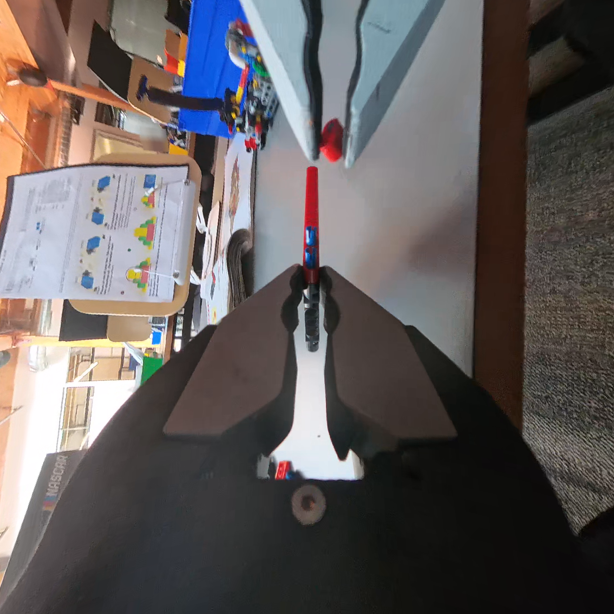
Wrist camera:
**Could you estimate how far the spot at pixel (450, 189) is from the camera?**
Roughly 12.1 centimetres from the viewpoint.

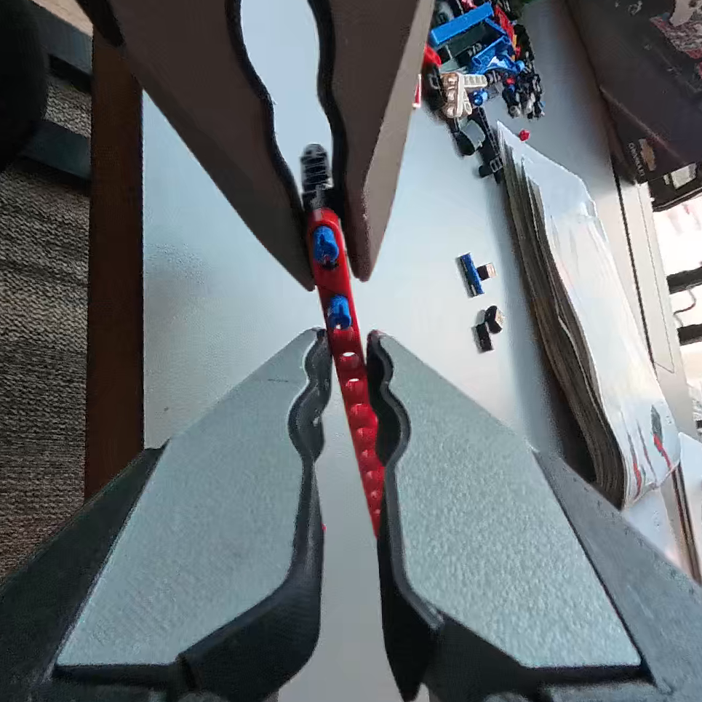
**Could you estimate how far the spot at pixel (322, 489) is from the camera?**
Roughly 19.9 centimetres from the viewpoint.

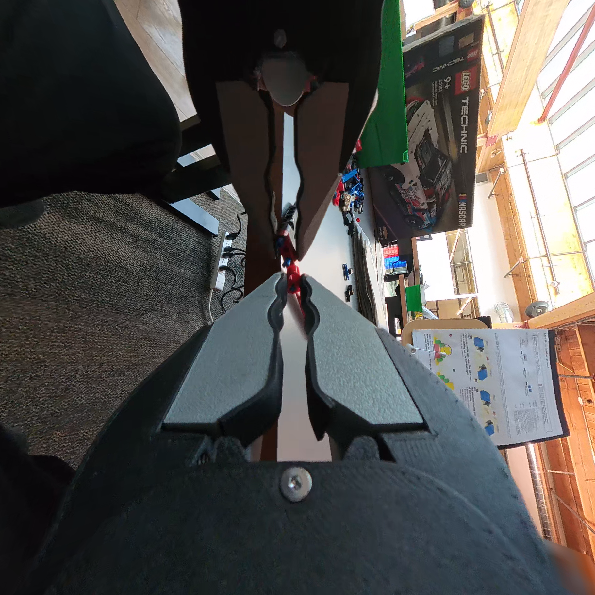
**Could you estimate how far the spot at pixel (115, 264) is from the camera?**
Roughly 76.7 centimetres from the viewpoint.

